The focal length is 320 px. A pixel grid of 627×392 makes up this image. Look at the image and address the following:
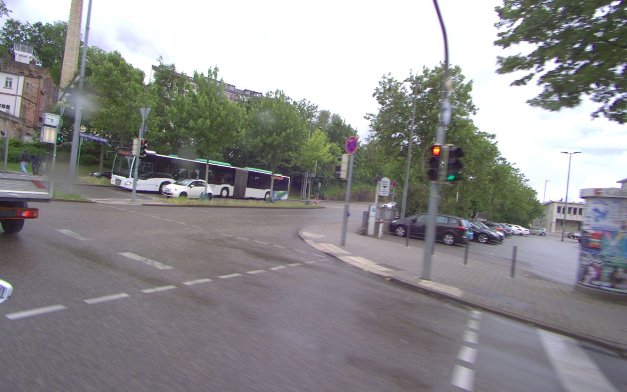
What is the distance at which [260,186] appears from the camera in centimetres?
3343

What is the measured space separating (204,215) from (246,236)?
4982 millimetres

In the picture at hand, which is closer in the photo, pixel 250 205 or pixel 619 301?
pixel 619 301

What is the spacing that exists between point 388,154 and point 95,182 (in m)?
22.0

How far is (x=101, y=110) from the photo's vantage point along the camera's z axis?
22638 millimetres

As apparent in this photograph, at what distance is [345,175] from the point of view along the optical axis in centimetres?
1146

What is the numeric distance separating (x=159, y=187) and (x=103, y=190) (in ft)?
11.6

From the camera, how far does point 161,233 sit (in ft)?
31.1

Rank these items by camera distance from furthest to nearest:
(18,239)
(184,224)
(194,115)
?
1. (194,115)
2. (184,224)
3. (18,239)

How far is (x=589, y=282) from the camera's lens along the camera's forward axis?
871cm

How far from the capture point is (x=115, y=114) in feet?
74.4

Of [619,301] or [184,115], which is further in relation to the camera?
[184,115]

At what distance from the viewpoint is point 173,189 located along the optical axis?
21639mm

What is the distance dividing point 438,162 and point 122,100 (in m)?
24.5

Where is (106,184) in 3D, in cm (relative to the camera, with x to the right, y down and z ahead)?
(-1521, -146, 2355)

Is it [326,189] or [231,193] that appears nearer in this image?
[231,193]

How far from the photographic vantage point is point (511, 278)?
10119 millimetres

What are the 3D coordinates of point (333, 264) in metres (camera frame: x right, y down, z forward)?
(0.49, 1.50, 8.46)

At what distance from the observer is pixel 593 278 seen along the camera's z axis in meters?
8.65

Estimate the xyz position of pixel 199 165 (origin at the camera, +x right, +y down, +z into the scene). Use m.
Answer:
(-9.37, -3.05, 26.23)

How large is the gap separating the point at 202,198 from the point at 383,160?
42.5ft

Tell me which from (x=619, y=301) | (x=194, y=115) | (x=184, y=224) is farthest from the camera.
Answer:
(x=194, y=115)

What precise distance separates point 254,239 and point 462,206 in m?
32.9
